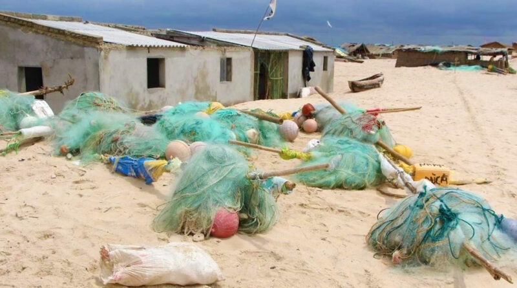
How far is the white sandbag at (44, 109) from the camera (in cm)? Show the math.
Opposite edges: (32, 108), (51, 108)
Physical span ≈ 30.3 cm
Apparent span = 51 - 32 = 19 px
Focal length ≈ 490 px
Depth = focal length · physical span / apparent span = 490 · 30.3 / 19 = 781.4 cm
